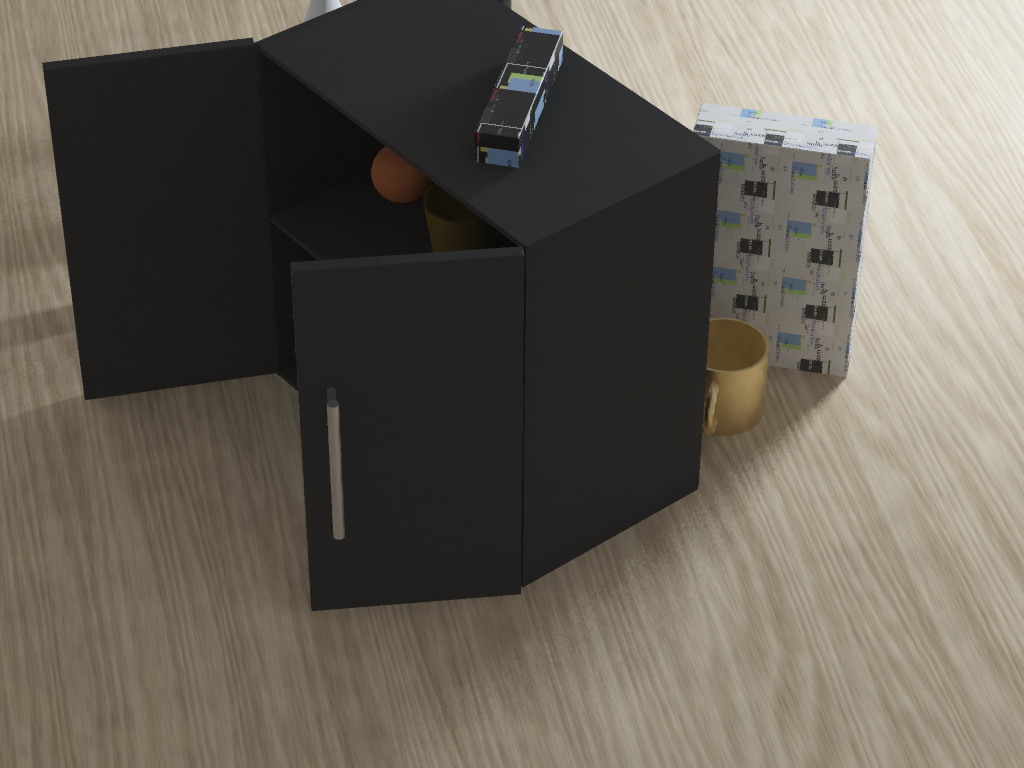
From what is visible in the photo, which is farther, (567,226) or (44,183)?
(44,183)

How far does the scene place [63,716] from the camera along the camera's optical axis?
251.5 cm

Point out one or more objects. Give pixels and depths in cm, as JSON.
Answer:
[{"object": "mug", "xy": [734, 377], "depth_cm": 277.0}]

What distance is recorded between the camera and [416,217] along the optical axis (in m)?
2.756

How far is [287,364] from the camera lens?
2.889 meters

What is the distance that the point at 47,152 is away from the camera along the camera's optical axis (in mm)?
3202

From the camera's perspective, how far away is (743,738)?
2498mm

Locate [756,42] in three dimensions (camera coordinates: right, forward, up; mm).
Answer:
(304, 3391, 424)

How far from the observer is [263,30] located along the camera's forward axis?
340.6 centimetres

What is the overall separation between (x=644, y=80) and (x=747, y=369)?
2.175 ft

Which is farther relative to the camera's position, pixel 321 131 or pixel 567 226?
pixel 321 131

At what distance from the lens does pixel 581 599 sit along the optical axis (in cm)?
263.6

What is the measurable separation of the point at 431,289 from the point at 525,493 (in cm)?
27.6

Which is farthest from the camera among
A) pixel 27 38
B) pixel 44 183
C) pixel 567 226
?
pixel 27 38

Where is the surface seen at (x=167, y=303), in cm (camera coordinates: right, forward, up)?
(-35.3, 279.9, 8.3)

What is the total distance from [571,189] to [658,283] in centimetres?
14.5

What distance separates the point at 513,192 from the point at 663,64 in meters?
0.953

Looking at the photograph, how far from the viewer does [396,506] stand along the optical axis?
2.543 m
